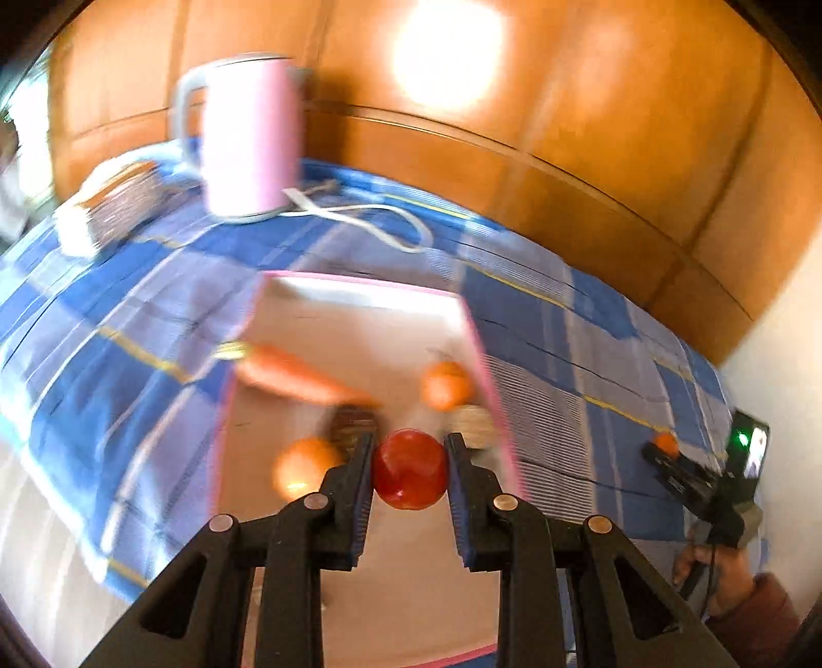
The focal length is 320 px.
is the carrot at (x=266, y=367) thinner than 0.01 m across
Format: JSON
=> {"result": false}
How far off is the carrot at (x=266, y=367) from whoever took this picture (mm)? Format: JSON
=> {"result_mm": 188}
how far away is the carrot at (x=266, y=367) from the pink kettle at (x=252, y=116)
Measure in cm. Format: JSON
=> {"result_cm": 32.9}
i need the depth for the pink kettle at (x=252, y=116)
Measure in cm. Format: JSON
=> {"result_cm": 26.7}
